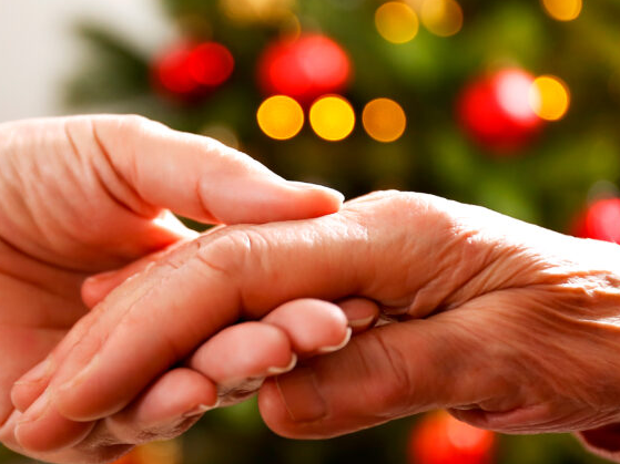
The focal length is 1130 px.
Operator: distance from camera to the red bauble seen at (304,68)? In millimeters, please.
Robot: 720 mm
